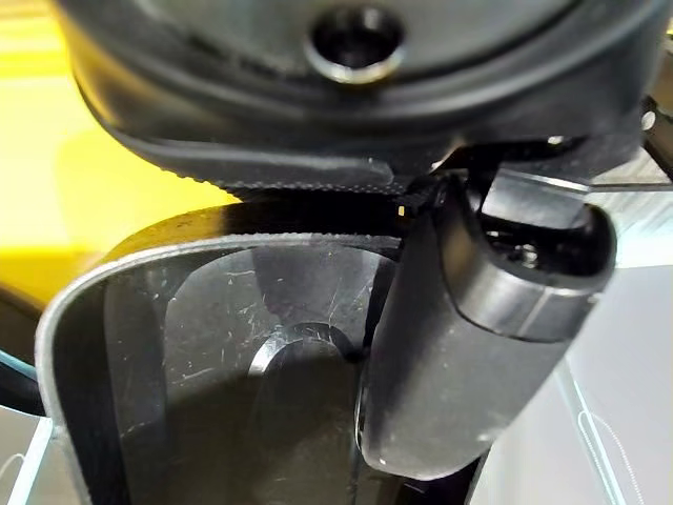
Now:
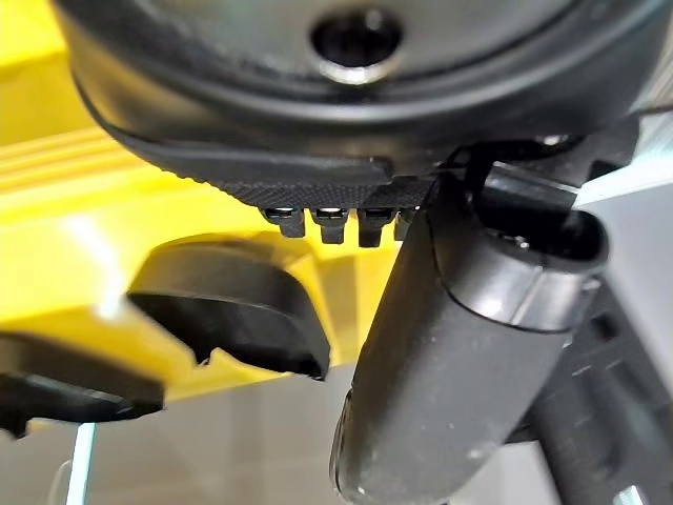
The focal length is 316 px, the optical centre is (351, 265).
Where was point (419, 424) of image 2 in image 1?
moved
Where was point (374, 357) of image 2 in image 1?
on the gripper
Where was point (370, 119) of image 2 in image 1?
moved
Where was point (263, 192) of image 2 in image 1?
on the gripper
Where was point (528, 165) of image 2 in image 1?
on the gripper
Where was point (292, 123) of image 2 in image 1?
on the gripper
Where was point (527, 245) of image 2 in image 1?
on the gripper
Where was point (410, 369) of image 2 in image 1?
on the gripper
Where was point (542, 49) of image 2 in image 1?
on the gripper
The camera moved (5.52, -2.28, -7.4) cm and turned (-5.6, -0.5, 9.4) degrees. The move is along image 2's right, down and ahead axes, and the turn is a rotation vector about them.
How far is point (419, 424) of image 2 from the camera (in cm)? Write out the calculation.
In image 1: it moved, so can't triangulate
Depth ≈ 7.4 cm
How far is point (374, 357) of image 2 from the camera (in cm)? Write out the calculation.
In image 1: it moves with the camera, so can't triangulate
Depth ≈ 8.4 cm
